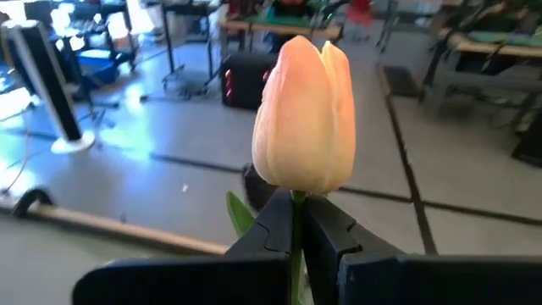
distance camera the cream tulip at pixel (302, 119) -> Somewhere near 0.09 m.
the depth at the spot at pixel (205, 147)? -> It's roughly 2.39 m from the lens.
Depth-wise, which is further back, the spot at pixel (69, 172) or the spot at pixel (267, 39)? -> It would be the spot at pixel (267, 39).
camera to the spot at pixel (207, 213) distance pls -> Roughly 1.76 m from the viewpoint.
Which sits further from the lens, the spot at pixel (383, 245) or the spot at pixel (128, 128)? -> The spot at pixel (128, 128).
